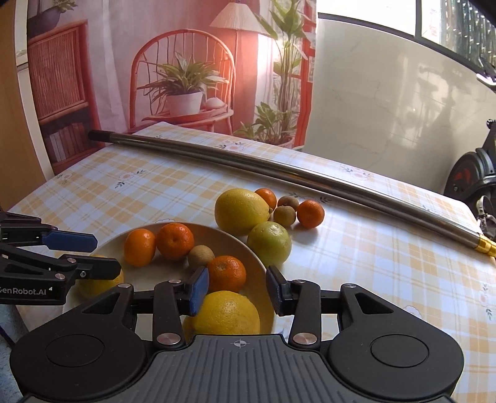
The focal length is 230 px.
Q1. Does the part of the bowl at (x=143, y=279) fall inside the left half of the frame?
a) no
b) yes
A1. b)

Q2. When swapping the yellow-green round fruit at (x=269, y=240) and the orange at (x=174, y=237), which object travels toward the left of the frame: the orange at (x=174, y=237) or the yellow-green round fruit at (x=269, y=240)?
a) the orange
b) the yellow-green round fruit
A2. b)

Q3. Which way would a fan aimed from the orange at (x=174, y=237) at the yellow-green round fruit at (x=269, y=240) push the air, left or right as seen by the camera?
a) right
b) left
A3. a)

